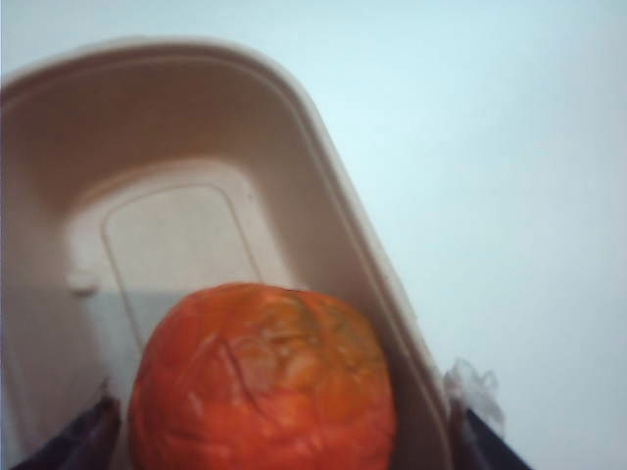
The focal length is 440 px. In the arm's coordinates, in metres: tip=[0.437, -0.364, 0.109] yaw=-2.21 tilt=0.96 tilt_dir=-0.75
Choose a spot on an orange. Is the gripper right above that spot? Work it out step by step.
Orange: at (262, 377)
Going straight down, the gripper lands at: (278, 414)
Error right in the image: about -0.005 m
Error up in the image: about 0.006 m
Image right, in the arm's axes = (cos(yaw), sin(yaw)) = (cos(-2.21), sin(-2.21)) = (-0.597, -0.803)
Image up, in the arm's axes = (-sin(yaw), cos(yaw)) = (0.803, -0.597)
Move = error right * image right + error up * image up = -0.005 * (-0.597, -0.803) + 0.006 * (0.803, -0.597) = (0.008, 0.000) m
Goal = tip + move = (0.437, -0.364) + (0.008, 0.000) = (0.445, -0.364) m
Distance to move = sqrt(0.008^2 + 0.000^2) = 0.008 m
Lined up (within 0.02 m)? 0.008 < 0.02, so yes
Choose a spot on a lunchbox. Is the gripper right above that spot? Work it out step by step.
Lunchbox: at (362, 245)
Going straight down, the gripper lands at: (278, 414)
Error right in the image: about 0.026 m
Error up in the image: about 0.053 m
Image right, in the arm's axes = (cos(yaw), sin(yaw)) = (cos(-2.21), sin(-2.21)) = (-0.597, -0.803)
Image up, in the arm's axes = (-sin(yaw), cos(yaw)) = (0.803, -0.597)
Move = error right * image right + error up * image up = 0.026 * (-0.597, -0.803) + 0.053 * (0.803, -0.597) = (0.027, -0.053) m
Goal = tip + move = (0.437, -0.364) + (0.027, -0.053) = (0.464, -0.417) m
Distance to move = sqrt(0.027^2 + (-0.053)^2) = 0.059 m
Lined up (within 0.02 m)? 0.059 >= 0.02, so no
